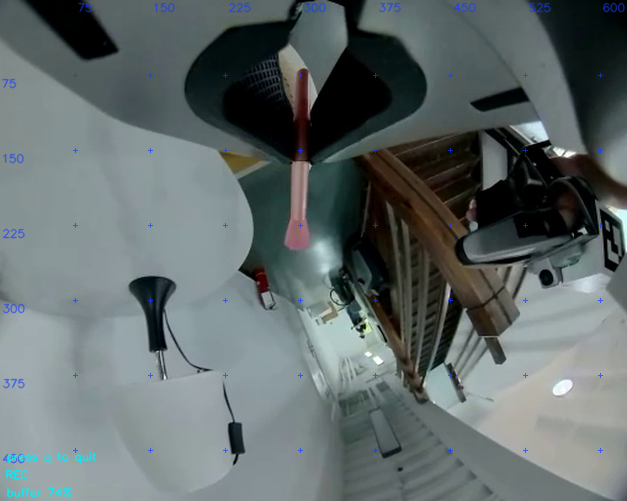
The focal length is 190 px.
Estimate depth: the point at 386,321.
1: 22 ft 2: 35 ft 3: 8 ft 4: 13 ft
3
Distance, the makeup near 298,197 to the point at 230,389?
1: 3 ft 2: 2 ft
1
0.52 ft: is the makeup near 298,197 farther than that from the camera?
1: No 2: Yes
1
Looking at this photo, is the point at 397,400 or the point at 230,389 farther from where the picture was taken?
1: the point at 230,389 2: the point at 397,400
2
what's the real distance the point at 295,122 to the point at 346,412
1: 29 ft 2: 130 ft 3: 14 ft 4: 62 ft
3
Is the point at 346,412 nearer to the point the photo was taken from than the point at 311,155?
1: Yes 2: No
2
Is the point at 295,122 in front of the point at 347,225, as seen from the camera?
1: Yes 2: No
1
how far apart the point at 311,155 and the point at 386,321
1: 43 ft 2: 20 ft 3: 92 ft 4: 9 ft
4
